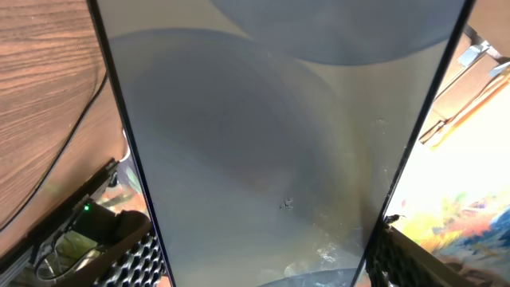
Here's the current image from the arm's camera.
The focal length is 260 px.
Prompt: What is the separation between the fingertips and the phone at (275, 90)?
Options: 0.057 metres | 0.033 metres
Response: 0.057 metres

